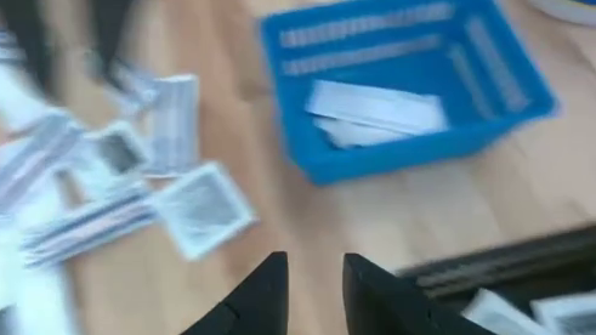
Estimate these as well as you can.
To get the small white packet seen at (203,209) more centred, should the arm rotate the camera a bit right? No.
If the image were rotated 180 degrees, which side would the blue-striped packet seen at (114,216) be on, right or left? Right.
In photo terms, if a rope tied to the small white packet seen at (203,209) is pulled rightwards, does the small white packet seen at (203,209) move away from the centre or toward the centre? Toward the centre.
